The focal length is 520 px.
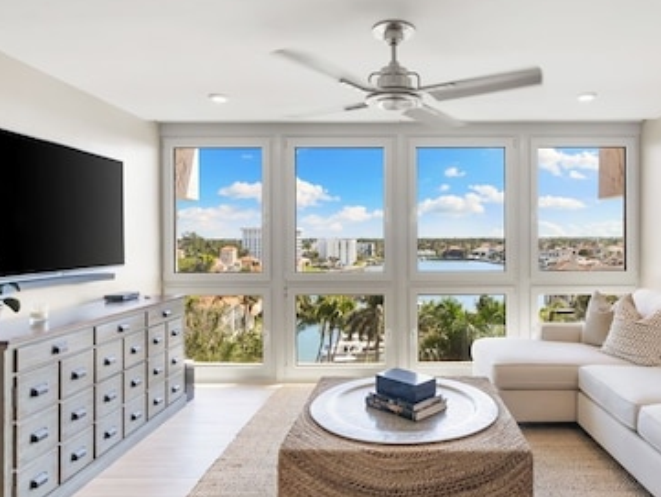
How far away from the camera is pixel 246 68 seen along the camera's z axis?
3.39 m

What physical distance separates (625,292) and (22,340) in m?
4.59

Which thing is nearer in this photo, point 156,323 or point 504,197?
point 156,323

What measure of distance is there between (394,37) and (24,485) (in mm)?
2741

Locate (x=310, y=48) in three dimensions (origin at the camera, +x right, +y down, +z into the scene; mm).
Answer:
(-94, -1118, 2958)

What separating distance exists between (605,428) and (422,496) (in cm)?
152

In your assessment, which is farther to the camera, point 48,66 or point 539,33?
point 48,66

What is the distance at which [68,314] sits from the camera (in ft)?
11.4

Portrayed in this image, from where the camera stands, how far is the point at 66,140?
12.7 feet

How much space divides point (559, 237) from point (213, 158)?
3345 millimetres

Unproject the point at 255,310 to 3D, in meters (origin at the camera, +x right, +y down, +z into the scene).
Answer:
(-0.67, 0.59, 5.08)

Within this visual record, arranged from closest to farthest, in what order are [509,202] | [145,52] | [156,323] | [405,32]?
[405,32], [145,52], [156,323], [509,202]

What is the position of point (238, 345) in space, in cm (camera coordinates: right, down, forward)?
(-82, 91, 510)

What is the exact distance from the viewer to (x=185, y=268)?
5175 millimetres

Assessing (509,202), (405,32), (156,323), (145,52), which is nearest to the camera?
(405,32)

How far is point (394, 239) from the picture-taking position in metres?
4.84

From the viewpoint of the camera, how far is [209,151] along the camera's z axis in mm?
5121

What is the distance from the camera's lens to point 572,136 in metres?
4.61

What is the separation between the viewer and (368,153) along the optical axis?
4887mm

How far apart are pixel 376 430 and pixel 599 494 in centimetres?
128

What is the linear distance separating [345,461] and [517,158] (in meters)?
3.49

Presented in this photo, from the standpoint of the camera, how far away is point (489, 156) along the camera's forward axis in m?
4.76

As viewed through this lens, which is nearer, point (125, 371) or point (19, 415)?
point (19, 415)
